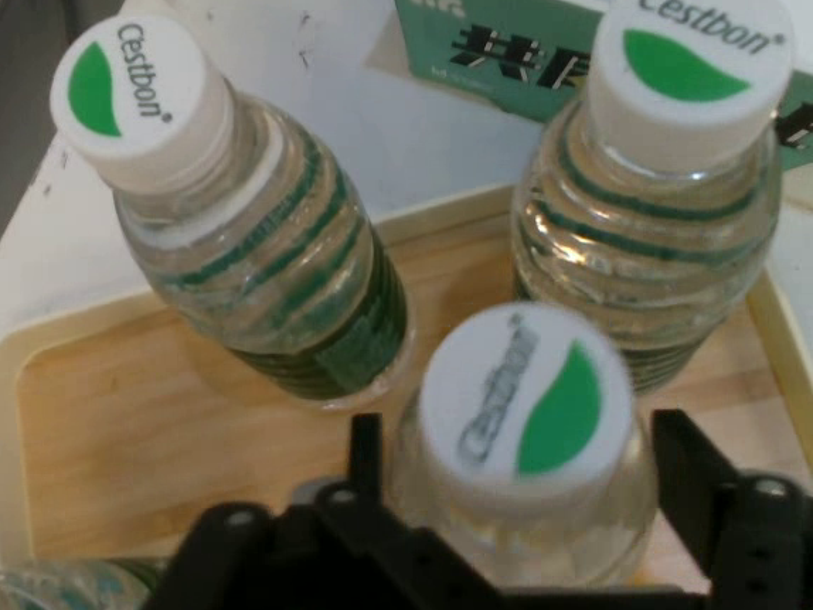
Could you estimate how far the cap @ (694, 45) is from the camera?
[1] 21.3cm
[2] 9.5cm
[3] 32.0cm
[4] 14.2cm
4
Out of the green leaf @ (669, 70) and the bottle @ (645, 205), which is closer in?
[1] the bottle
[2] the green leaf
2
